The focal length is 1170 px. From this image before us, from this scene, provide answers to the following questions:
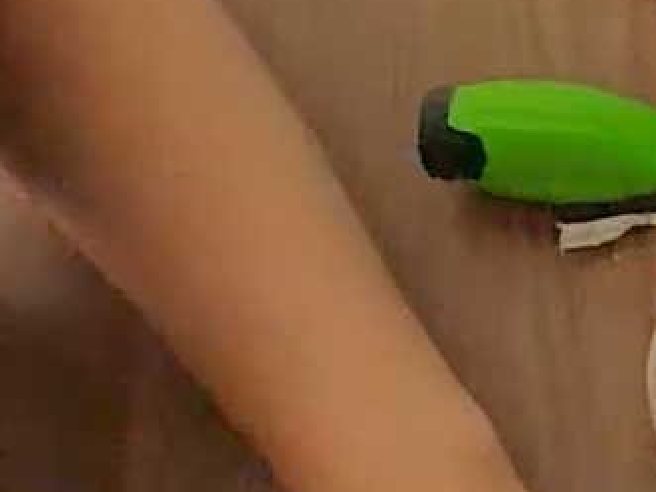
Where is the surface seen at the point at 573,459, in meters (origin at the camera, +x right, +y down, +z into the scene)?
(0.056, 0.049, 0.266)

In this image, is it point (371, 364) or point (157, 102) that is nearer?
point (371, 364)

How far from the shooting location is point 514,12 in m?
0.375

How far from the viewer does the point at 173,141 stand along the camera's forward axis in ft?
1.085

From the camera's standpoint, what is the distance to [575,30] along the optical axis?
1.195 ft

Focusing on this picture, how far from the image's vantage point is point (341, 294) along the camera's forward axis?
29.0 centimetres

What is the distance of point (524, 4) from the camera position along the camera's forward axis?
1.219 ft

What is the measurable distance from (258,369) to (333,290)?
2.7 cm

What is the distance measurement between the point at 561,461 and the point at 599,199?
0.073 metres

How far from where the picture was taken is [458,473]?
0.250 m

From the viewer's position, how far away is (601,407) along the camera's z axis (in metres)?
0.270

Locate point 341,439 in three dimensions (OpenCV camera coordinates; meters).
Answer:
(0.003, 0.043, 0.263)

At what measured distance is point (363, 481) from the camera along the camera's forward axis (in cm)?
25.4

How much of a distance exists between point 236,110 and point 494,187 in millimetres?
73

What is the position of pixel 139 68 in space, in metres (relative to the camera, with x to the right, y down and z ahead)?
(-0.048, -0.047, 0.335)

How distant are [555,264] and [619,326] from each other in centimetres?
2.7

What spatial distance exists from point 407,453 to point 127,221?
0.114 metres

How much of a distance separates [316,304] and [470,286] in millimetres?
43

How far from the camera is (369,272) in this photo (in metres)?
0.294

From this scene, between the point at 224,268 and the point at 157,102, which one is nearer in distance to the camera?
the point at 224,268
